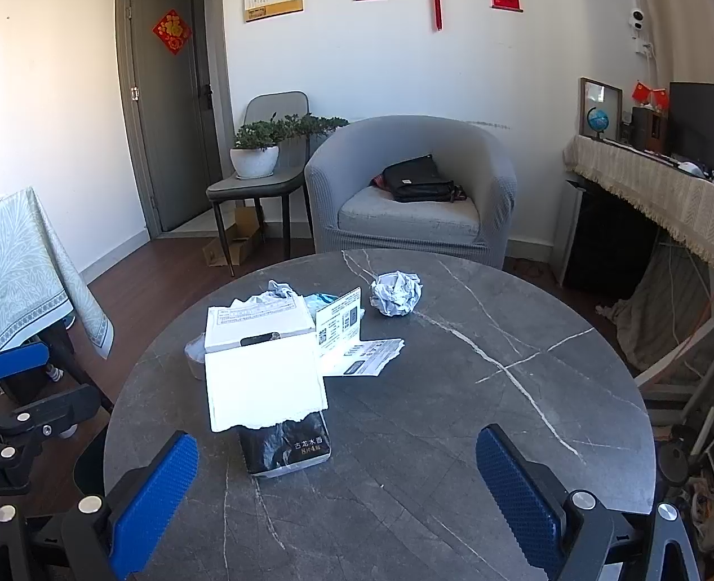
Prompt: From the camera, how far is point (194,197)? Use inches. Roughly is fine.
Response: 98 in

Prompt: Is point (478,565) nearer than 4 in to the camera or not? (Y/N)
Response: N

Prompt: What's the depth to point (224,101)? Use inches. Roughly is fine.
Response: 63 in

Prompt: How far from point (134,545) is point (224,101)? Use inches. Roughly is fine.
Response: 80 in

